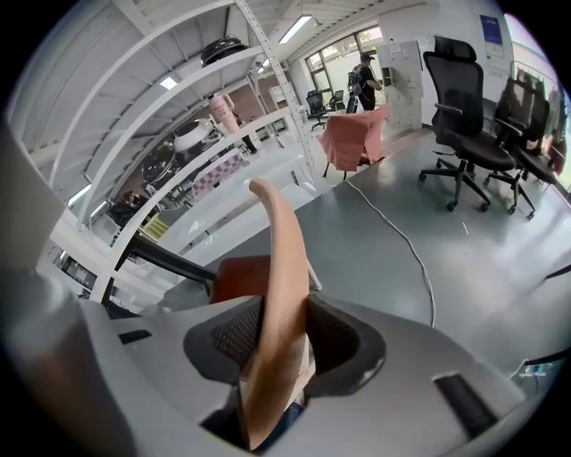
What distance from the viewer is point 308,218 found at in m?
1.023

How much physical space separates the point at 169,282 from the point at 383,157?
8.797 feet

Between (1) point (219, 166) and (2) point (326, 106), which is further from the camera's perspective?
(2) point (326, 106)

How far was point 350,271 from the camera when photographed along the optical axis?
2.209 feet

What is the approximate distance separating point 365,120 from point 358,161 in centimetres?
38.5

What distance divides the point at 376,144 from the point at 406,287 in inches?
49.15

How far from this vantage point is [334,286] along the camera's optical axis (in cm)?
66.2

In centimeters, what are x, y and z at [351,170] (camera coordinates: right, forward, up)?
(64.1, 120.4, 58.4)

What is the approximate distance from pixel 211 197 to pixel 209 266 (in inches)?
25.44

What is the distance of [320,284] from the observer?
0.697m

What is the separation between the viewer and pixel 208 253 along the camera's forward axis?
135.9 centimetres

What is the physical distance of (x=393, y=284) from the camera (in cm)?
54.0

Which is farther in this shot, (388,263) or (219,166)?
(219,166)

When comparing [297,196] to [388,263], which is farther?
[297,196]

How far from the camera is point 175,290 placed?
1.042m

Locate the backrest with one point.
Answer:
[284, 259]

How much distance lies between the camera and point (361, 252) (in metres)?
0.710

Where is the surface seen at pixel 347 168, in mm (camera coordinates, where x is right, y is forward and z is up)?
(603, 1204, 599)
